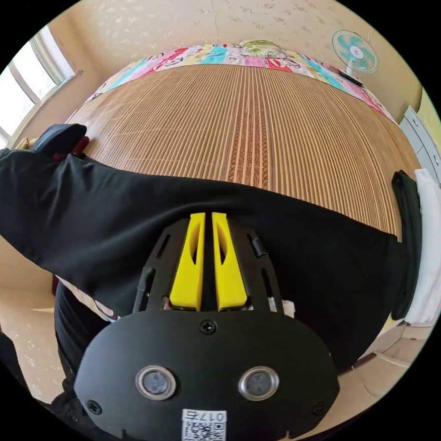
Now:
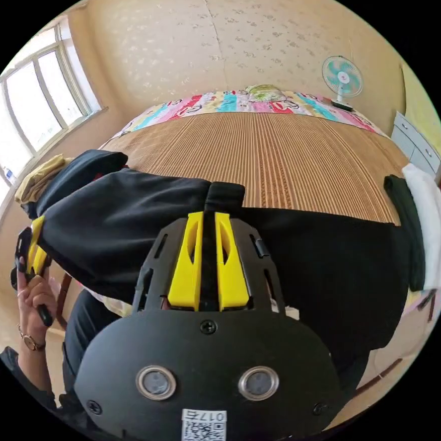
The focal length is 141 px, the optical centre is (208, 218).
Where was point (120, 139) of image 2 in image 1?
[90, 104]
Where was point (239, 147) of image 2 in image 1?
[214, 105]
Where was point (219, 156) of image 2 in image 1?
[185, 116]
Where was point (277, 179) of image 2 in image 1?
[257, 150]
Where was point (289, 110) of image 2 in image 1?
[287, 68]
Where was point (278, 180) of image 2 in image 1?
[258, 153]
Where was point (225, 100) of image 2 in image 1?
[213, 53]
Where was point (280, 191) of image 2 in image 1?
[259, 169]
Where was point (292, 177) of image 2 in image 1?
[279, 149]
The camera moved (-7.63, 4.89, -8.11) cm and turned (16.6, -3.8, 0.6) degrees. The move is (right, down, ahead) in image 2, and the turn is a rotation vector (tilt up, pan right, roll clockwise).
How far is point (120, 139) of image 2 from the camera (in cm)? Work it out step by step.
Match in image 1: (90, 104)
Lens distortion: too large to triangulate
Depth by eye ≈ 91.5 cm
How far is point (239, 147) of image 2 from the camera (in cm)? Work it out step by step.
Match in image 1: (214, 105)
Lens distortion: too large to triangulate
Depth by eye ≈ 47.8 cm
